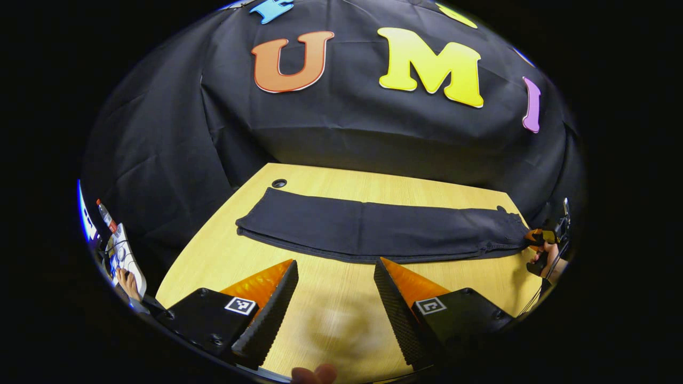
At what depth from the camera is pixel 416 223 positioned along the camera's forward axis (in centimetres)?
40.8

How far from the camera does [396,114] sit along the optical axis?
1.510ft

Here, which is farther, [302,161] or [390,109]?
[302,161]

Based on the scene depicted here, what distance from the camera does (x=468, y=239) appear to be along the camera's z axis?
1.121 feet

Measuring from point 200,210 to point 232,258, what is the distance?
58.7cm

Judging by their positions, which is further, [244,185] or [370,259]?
[244,185]

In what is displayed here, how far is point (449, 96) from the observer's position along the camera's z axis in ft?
1.21

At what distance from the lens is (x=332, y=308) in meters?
0.24

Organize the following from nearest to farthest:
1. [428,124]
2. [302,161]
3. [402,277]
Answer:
[402,277]
[428,124]
[302,161]

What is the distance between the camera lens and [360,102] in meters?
0.46

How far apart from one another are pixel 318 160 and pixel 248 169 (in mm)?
400

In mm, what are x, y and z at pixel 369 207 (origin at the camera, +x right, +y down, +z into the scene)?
(79, 40, 465)

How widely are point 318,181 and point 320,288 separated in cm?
40.4

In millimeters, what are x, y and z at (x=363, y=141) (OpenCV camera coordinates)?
(75, -205, 550)

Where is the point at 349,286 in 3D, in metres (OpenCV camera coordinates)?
(0.017, 0.199, 0.281)

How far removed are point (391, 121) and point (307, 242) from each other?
46.6 centimetres

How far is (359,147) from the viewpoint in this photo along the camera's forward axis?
569 mm

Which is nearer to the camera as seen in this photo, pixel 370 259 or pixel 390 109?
pixel 370 259

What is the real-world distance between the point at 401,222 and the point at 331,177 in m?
0.31

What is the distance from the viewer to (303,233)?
1.257 feet

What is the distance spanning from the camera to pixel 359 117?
497mm

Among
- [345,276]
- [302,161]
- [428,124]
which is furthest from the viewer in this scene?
[302,161]

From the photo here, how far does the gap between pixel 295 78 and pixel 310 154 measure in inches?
13.24
